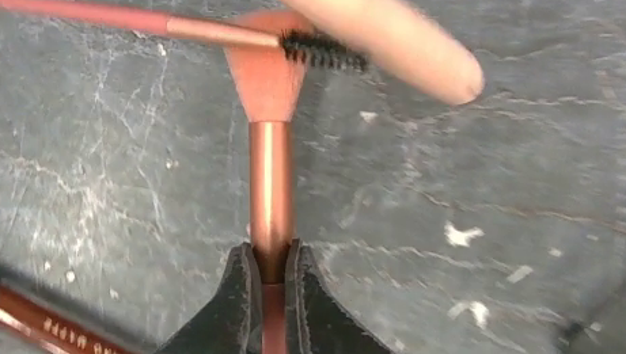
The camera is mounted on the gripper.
Input: From where this photo was taken, how far away is point (591,29)? Round it.
Output: 18 cm.
Input: Guess how far point (602,290) is from the lens. Round it.
Output: 19 cm.
Input: checking depth order, point (154,84) or point (281,140) nearer the camera?
Output: Point (281,140).
Input: Pick the nearer of point (397,33) and point (27,64).
Output: Point (397,33).
Input: Guess how far point (463,213) is from the lens. Round it.
Output: 18 cm.
Input: Estimate the true distance between point (154,84) and point (463,213). Round it.
Output: 10 cm.
